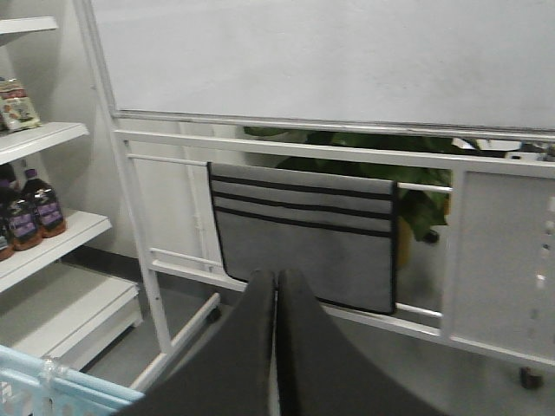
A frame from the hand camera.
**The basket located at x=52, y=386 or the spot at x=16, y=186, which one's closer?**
basket located at x=52, y=386

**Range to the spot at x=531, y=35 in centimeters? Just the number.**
58.2

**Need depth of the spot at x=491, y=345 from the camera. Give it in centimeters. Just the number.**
79.6

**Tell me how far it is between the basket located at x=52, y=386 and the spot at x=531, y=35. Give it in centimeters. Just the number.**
67.4

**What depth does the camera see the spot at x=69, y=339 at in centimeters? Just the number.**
126.2

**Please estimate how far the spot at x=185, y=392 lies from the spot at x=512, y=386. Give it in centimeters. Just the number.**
139.7

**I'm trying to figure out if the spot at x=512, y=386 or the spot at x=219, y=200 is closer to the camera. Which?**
spot at x=219, y=200

